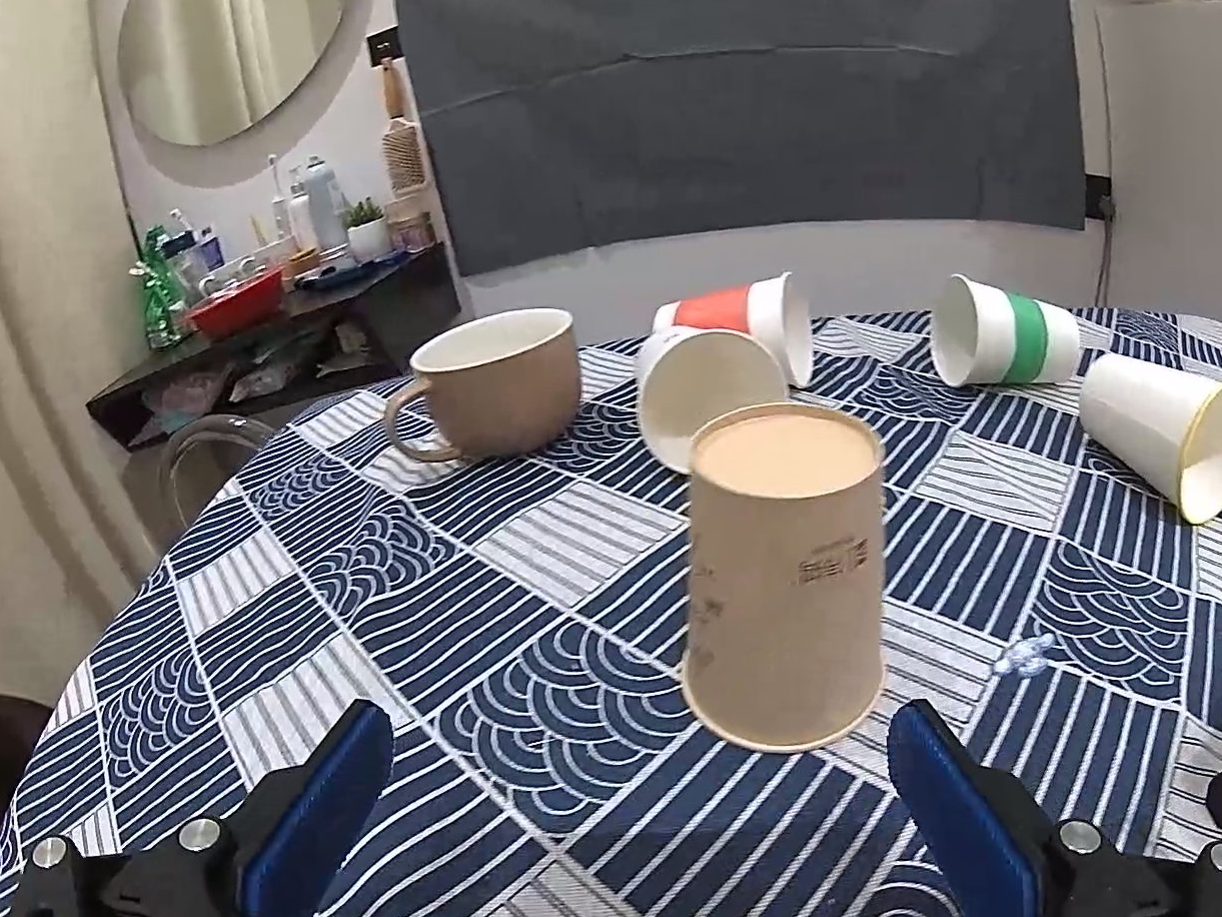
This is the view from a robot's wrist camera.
**How broad is the brown paper cup located at (785, 583)? Report lengths in centimetres. Roughly is fine.**
roughly 5 centimeters

**Depth comparison between the cluttered shelf located at (269, 302) and the blue patterned tablecloth located at (489, 643): which is farther?**
the cluttered shelf

**Which one is less deep in the scene, the brown mug located at (499, 382) or the brown paper cup located at (785, 583)?**
the brown paper cup

**Find the distance between the brown paper cup located at (785, 583) and the cluttered shelf located at (269, 302). Report lengths in centimetres. Roughly is fine.**
roughly 93 centimeters

